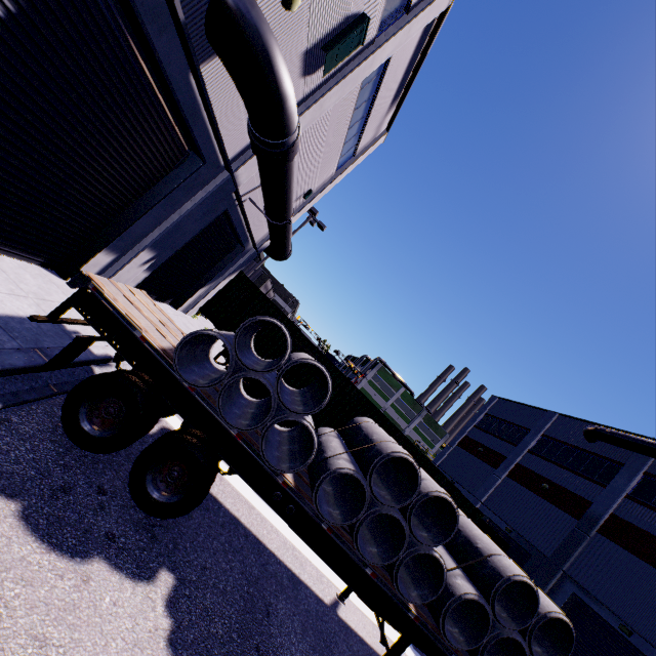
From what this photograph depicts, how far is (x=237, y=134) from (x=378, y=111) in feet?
31.7

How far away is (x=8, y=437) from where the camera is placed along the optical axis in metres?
3.75

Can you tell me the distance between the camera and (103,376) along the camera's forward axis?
4445 millimetres

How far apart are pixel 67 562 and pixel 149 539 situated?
1.12 m

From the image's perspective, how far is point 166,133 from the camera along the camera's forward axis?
23.1 ft

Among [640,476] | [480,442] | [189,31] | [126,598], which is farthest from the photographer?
[480,442]

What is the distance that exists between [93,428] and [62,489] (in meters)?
0.85

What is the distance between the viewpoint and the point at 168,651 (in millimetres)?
3318

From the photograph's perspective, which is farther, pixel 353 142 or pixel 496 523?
pixel 496 523

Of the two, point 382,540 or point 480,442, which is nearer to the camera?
point 382,540

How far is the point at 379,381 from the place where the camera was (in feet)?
258

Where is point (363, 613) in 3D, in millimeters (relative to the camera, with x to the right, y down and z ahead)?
(796, 6425, 7383)

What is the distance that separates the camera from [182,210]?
9.12 meters

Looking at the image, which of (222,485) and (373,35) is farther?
(373,35)

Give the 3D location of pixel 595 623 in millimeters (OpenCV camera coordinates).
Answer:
(13445, 14890, 16516)

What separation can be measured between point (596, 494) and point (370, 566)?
77.8 feet

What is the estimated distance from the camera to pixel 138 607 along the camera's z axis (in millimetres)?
3426

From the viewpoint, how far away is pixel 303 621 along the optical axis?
214 inches

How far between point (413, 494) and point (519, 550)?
2401 centimetres

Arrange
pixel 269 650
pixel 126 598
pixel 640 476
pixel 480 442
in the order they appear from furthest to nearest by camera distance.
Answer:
pixel 480 442
pixel 640 476
pixel 269 650
pixel 126 598

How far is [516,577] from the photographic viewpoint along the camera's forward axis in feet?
17.2

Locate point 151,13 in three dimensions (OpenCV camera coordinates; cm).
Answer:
(-251, -447, 466)

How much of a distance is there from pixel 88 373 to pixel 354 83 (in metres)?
11.2
